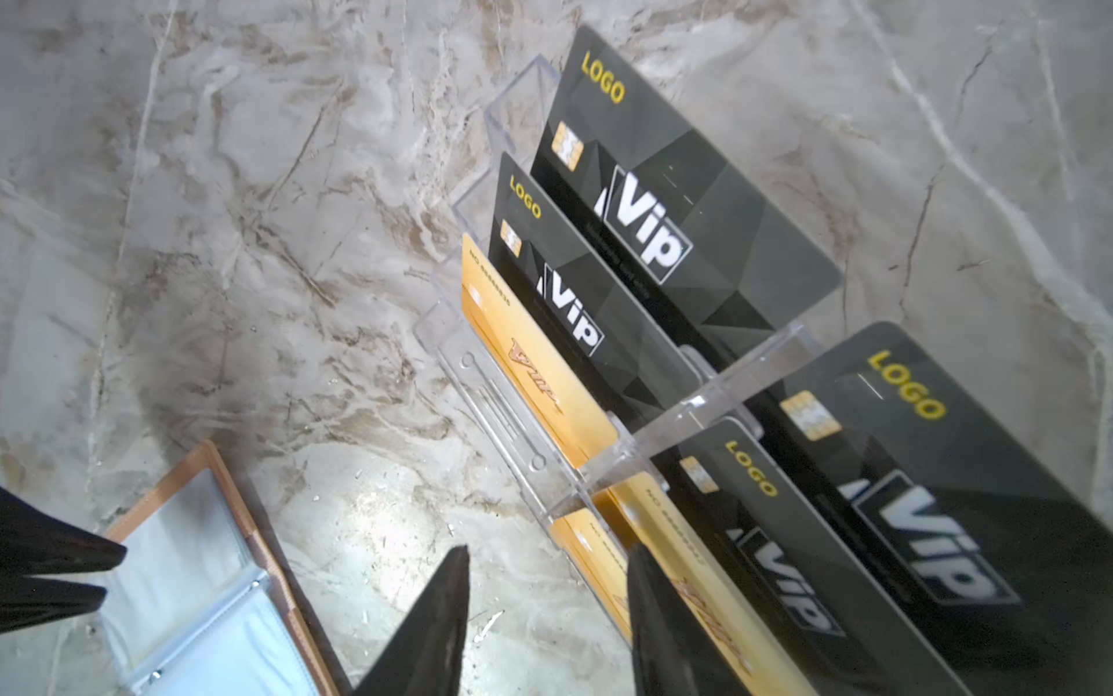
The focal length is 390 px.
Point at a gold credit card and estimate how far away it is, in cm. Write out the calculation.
Pixel: (566, 409)
Edge pixels: (462, 263), (598, 453)
Size in the image = sqrt((598 - 462)^2 + (453 - 263)^2) = 234 px
Actual size: about 8.5 cm
Distance from the camera = focal length * actual size / size in the image = 390 * 8.5 / 234 = 14.2 cm
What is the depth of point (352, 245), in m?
0.23
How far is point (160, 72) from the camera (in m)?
0.28
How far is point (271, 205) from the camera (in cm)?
24.6
